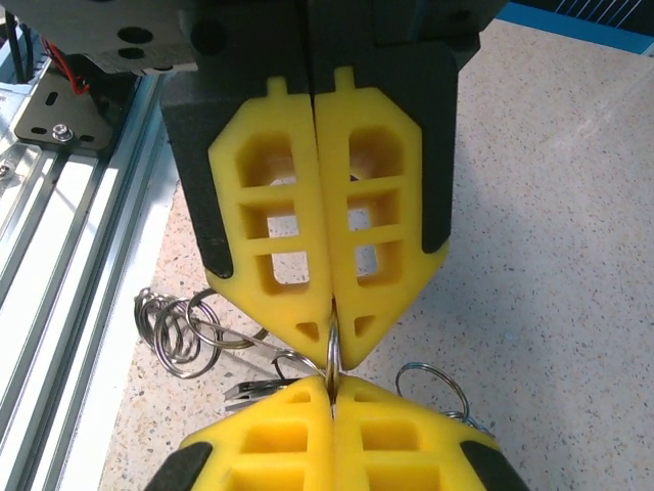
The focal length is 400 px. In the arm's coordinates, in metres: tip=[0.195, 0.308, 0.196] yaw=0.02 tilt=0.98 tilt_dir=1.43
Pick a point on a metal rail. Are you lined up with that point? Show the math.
Metal rail: at (61, 256)
Going straight down, the gripper lands at: (264, 443)
Error right in the picture: about -0.151 m
Error up in the picture: about 0.117 m
Picture right, in the arm's axes = (cos(yaw), sin(yaw)) = (cos(0.02), sin(0.02)) = (1.000, 0.020)
Picture up, in the arm's axes = (-sin(yaw), cos(yaw)) = (-0.020, 1.000)
Move = error right * picture right + error up * picture up = -0.151 * (1.000, 0.020) + 0.117 * (-0.020, 1.000) = (-0.153, 0.114) m
Target = tip + move = (0.195, 0.308) + (-0.153, 0.114) = (0.042, 0.422) m
Distance to move = sqrt((-0.153)^2 + 0.114^2) = 0.191 m
Lined up (within 0.02 m)? 0.191 >= 0.02, so no
